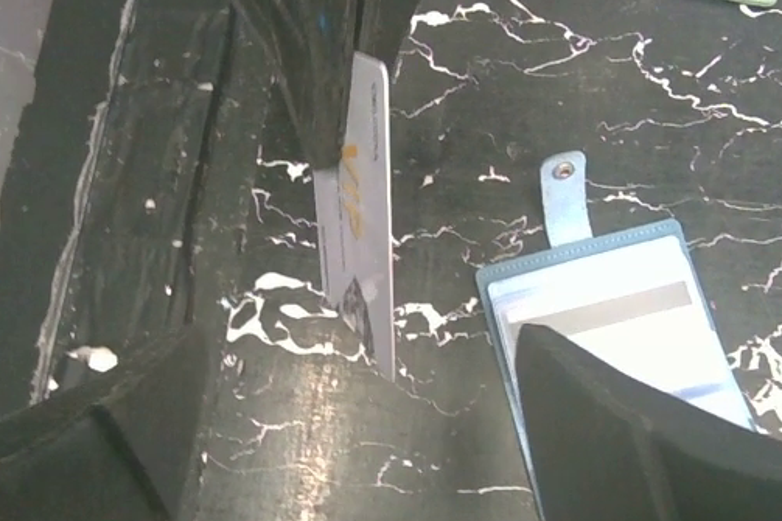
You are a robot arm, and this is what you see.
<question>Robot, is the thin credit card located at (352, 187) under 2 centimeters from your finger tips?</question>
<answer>no</answer>
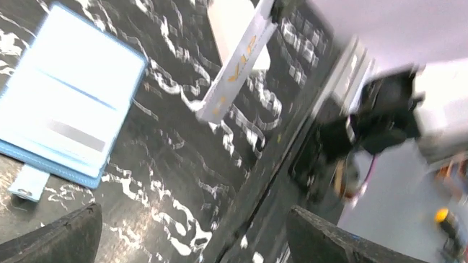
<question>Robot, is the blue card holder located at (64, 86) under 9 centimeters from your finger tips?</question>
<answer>no</answer>
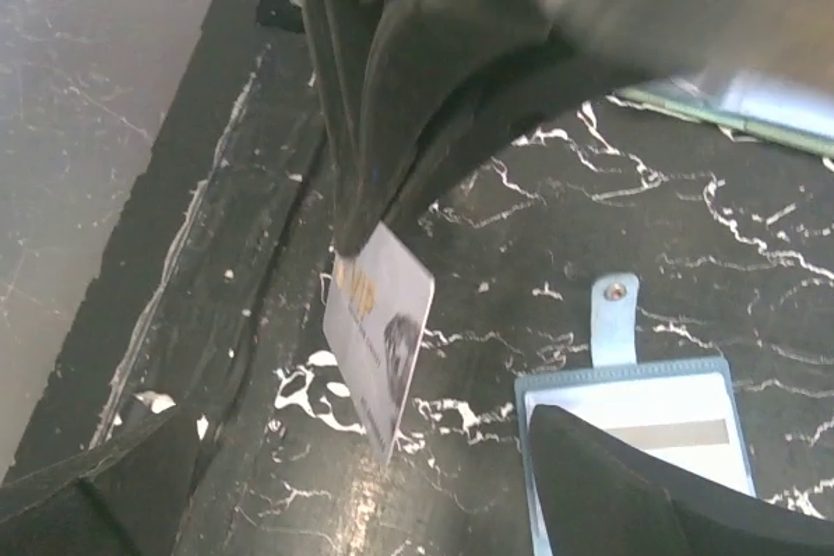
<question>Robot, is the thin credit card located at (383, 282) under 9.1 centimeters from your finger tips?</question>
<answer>yes</answer>
